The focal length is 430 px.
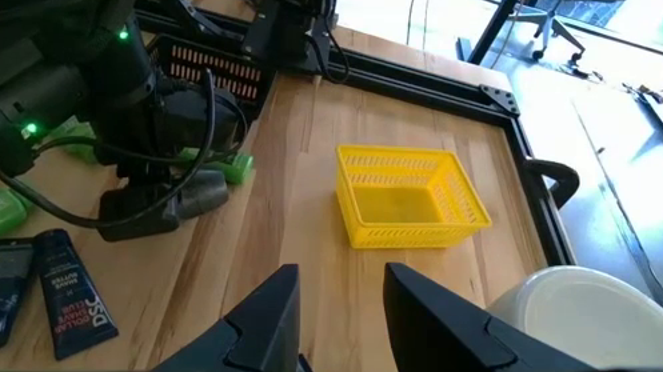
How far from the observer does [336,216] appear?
1.587ft

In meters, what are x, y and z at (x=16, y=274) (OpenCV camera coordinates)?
(-0.251, 0.070, 0.322)

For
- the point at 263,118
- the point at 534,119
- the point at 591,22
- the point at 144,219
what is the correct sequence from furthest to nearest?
the point at 591,22 > the point at 534,119 > the point at 263,118 > the point at 144,219

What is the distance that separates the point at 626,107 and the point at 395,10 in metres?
1.812

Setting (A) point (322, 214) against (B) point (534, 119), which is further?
(B) point (534, 119)

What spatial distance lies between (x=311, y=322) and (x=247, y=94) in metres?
0.322

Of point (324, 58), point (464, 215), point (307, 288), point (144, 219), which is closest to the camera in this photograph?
point (144, 219)

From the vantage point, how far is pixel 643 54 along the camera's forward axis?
12.645 feet

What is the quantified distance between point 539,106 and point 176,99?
297.6cm

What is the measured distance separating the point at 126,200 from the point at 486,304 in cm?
36.8

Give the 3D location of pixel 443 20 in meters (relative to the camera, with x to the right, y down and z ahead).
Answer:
(0.822, -1.219, 3.268)

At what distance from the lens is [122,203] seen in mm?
300

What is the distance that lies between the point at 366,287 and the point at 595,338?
10.15 inches

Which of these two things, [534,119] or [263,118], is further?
[534,119]

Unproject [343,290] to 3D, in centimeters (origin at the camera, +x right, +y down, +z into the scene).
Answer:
(1.1, 10.3, 42.1)

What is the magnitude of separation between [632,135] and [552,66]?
0.777 meters

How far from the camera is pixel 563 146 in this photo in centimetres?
259.9

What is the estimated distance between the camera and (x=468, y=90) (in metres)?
0.745

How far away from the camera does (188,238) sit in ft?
1.342

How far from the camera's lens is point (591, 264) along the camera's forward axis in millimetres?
1950

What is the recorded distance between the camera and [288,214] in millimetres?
466

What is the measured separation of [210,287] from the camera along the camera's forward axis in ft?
1.247

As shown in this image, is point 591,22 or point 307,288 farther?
point 591,22
